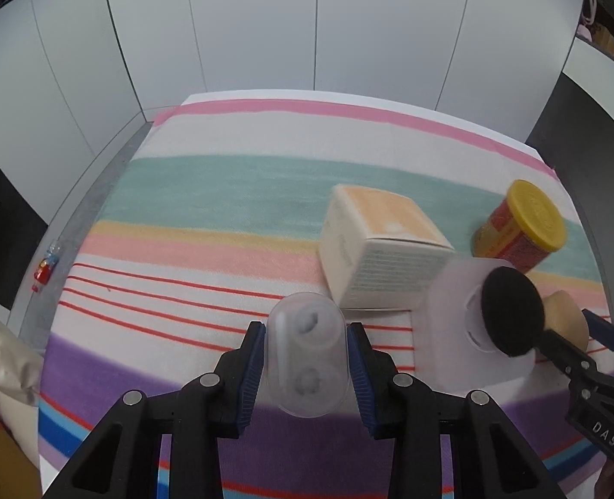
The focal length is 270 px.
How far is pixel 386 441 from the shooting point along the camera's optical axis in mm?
111

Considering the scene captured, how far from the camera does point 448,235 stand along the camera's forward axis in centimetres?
18.3

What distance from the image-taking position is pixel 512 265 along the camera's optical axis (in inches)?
5.51

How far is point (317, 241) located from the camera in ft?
0.58

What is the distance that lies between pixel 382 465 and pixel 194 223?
0.20 metres

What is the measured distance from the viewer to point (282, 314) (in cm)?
11.6

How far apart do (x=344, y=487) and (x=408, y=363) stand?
80mm

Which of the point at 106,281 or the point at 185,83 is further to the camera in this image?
the point at 185,83

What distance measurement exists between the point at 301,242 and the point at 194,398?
0.410 ft

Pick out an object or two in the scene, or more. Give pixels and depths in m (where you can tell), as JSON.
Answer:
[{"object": "small red bottle", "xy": [47, 265]}, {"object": "striped cloth", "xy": [219, 188], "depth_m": 0.201}, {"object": "small clear plastic case", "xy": [306, 356]}]

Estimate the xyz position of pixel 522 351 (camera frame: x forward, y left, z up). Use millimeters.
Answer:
(101, -119, -54)

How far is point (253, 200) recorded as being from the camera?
19.4cm

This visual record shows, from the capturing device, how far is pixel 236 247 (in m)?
0.17

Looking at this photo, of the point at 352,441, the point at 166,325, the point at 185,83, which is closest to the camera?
the point at 352,441

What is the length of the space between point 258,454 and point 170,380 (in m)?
0.07

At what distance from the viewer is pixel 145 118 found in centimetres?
107.8

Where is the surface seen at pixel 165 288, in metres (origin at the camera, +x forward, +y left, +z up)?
(0.154, 0.092, -0.025)

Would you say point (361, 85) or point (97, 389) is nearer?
point (97, 389)
